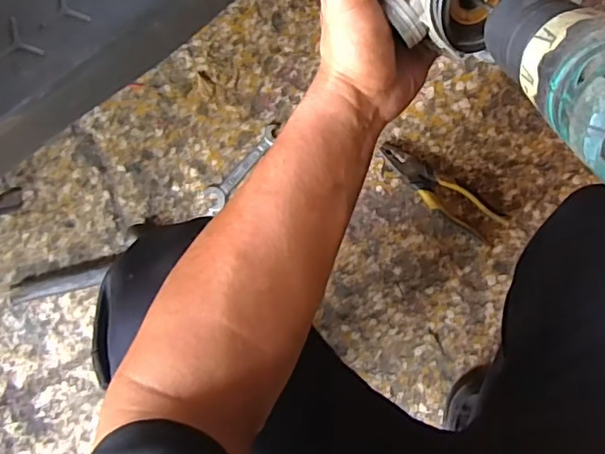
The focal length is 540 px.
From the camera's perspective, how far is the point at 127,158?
2.454 feet

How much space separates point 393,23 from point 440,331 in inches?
20.19

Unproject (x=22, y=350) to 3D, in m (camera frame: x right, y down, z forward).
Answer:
(-0.377, 0.164, 0.773)

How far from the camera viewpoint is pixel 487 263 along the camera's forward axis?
718 mm

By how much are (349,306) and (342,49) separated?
0.48m

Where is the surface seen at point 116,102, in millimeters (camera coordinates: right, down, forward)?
(-253, -173, 749)

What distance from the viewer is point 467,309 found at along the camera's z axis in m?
0.73

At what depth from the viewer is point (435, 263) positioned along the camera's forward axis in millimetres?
725

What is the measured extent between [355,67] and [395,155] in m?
0.41

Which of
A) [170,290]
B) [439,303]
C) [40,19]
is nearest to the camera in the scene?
[170,290]

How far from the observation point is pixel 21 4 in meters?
0.41

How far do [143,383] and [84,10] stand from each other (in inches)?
11.25

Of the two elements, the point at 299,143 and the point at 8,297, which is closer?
the point at 299,143

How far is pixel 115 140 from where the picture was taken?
2.455 ft

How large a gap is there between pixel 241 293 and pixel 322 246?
2.25 inches

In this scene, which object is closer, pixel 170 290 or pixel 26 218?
pixel 170 290

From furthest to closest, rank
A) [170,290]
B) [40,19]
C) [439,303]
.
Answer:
[439,303] → [40,19] → [170,290]

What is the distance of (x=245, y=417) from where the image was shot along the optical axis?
1.016 ft

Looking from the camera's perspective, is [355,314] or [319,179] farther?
[355,314]

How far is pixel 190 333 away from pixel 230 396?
0.04m

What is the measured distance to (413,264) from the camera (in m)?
0.73

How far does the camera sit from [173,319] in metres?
0.30

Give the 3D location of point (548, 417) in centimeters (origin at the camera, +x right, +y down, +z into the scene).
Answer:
(18.5, 14.2, 40.7)
